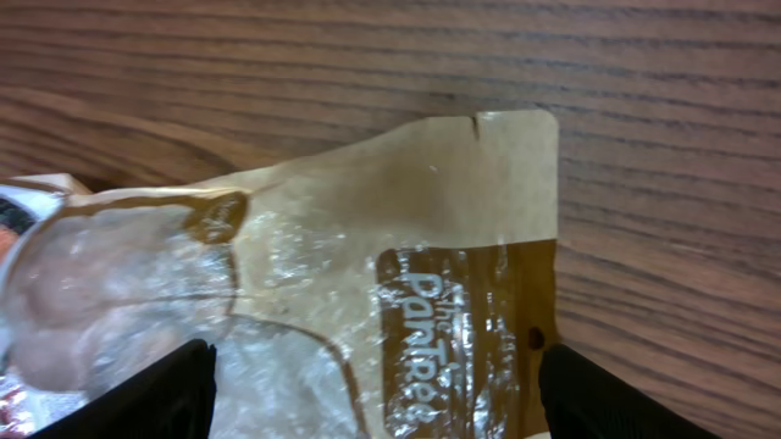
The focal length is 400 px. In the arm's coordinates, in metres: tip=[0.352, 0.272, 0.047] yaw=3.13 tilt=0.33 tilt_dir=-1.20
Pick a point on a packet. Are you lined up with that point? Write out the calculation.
Packet: pixel (350, 261)
Spot straight below the gripper: (402, 305)
Offset right in the image: about -0.017 m
Offset up in the image: about 0.015 m
Image right, in the arm's axes = (cos(yaw), sin(yaw)) = (cos(3.13), sin(3.13)) = (-1.000, 0.012)
Image up, in the arm's axes = (-sin(yaw), cos(yaw)) = (-0.012, -1.000)
Move = offset right * image right + offset up * image up = -0.017 * (-1.000, 0.012) + 0.015 * (-0.012, -1.000) = (0.017, -0.015) m
Target = tip + move = (0.352, 0.272) + (0.017, -0.015) = (0.369, 0.257) m
Distance to move = sqrt(0.017^2 + (-0.015)^2) = 0.023 m
Lined up (within 0.02 m)? 0.023 >= 0.02, so no
